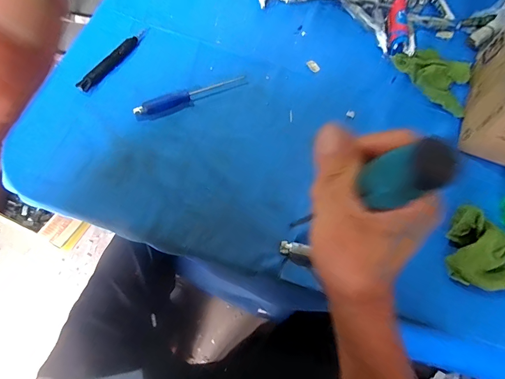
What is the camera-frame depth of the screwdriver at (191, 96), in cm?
52.8
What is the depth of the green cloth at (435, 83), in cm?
56.9
